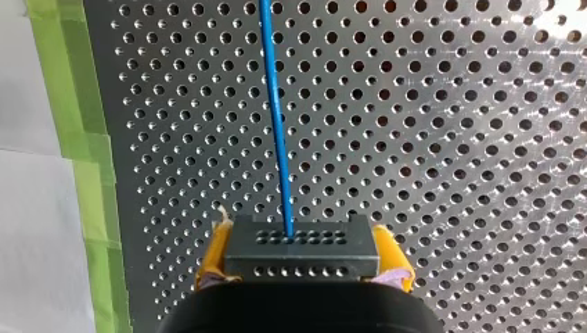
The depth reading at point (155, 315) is 43 cm.
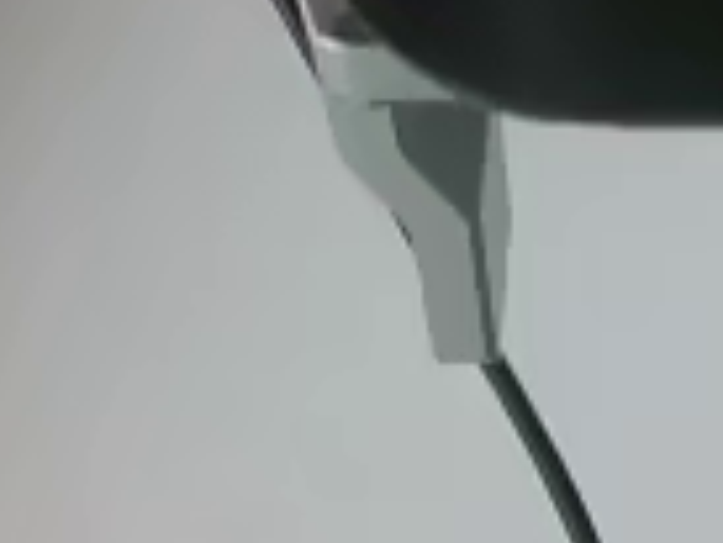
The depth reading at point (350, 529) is 38 cm.
